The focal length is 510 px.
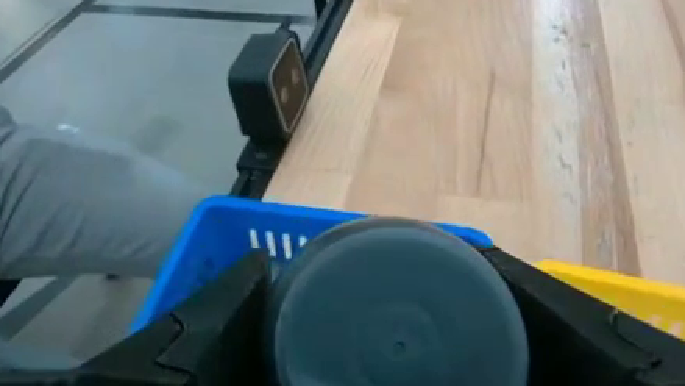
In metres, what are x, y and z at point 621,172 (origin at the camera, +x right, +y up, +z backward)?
(0.144, 0.011, -0.266)

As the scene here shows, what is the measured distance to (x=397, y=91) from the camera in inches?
12.80

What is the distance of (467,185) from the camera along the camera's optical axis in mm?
268

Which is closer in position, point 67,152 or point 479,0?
point 479,0

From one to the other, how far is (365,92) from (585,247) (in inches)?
6.26

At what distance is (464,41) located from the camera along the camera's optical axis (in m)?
0.357

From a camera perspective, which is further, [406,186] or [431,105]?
[431,105]

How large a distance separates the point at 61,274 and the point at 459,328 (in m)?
0.725

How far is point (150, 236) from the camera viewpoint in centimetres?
65.1

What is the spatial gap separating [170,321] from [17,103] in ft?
6.820

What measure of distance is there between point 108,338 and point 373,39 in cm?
96.3

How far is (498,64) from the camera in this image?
13.23 inches

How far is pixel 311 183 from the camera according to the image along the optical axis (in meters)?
0.276

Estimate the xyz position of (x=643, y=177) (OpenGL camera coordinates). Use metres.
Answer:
(0.154, 0.008, -0.264)

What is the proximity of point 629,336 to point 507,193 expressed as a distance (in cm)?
20.1

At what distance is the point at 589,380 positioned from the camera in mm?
67

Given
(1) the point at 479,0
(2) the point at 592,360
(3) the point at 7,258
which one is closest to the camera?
(2) the point at 592,360

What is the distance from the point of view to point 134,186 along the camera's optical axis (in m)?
0.654

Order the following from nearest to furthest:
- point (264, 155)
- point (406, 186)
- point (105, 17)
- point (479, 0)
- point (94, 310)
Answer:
point (406, 186) < point (264, 155) < point (479, 0) < point (94, 310) < point (105, 17)

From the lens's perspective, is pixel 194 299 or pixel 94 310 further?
pixel 94 310

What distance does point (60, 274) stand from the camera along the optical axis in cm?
66.8

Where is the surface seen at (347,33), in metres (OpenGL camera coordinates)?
(0.003, 0.119, -0.376)

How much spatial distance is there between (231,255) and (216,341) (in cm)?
13.7
